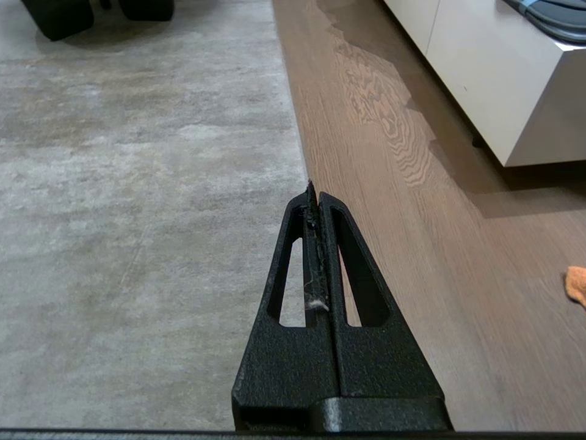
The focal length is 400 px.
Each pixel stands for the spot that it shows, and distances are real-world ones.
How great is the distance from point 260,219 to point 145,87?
0.798 meters

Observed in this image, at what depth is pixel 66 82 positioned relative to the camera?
1.480m

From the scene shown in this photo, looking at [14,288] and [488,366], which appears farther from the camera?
[14,288]

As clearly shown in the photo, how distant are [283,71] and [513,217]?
967 mm

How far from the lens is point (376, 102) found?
4.562 feet

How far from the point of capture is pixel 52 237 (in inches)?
38.74

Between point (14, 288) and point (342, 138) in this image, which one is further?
point (342, 138)

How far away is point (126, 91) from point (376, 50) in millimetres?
1003

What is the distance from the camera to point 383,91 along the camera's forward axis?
4.720ft

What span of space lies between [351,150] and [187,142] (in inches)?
20.14

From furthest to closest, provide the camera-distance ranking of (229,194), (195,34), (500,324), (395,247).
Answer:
(195,34) > (229,194) > (395,247) > (500,324)

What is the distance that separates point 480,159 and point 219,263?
82.2 centimetres

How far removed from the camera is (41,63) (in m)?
1.581

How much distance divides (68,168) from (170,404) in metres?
0.794

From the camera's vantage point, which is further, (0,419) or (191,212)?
(191,212)

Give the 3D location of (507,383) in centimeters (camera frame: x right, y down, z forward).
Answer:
(40.5, 30.9, 75.2)

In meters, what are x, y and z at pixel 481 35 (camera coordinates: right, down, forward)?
(0.484, -0.474, 1.036)

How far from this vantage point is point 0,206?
41.32 inches

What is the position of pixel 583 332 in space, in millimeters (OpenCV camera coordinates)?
(595, 231, 819)

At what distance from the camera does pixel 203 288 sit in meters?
0.887

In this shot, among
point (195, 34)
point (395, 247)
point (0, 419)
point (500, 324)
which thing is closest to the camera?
point (0, 419)

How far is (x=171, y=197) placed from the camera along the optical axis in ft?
3.536

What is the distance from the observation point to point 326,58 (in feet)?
5.263
